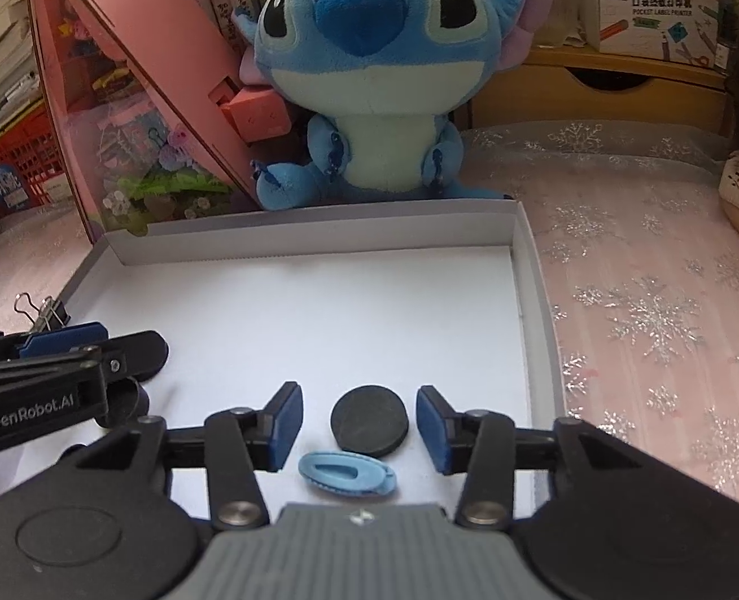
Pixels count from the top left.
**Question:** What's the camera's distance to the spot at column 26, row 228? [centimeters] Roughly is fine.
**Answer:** 39 centimeters.

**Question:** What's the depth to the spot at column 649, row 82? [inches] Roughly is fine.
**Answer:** 10 inches.

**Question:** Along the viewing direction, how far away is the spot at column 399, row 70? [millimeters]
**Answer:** 192 millimeters.

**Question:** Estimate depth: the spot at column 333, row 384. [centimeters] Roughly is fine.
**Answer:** 20 centimeters.

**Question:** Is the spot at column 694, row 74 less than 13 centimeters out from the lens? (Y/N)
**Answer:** N.

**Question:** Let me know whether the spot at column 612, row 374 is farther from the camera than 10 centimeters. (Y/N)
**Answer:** Y.

